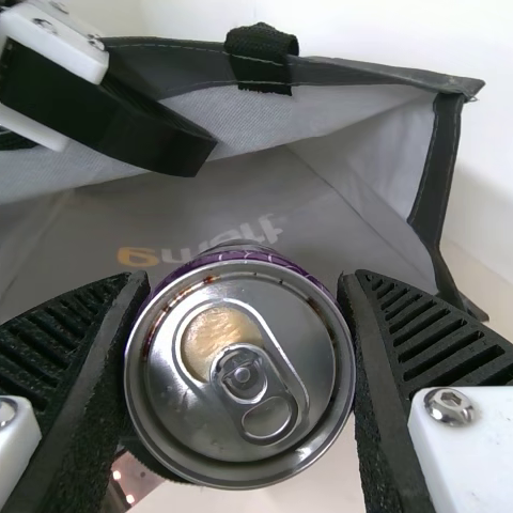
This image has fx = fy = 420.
Question: How much jaw opening does the can seen at column 239, row 363 require?
Answer: Close to 5.4 centimetres.

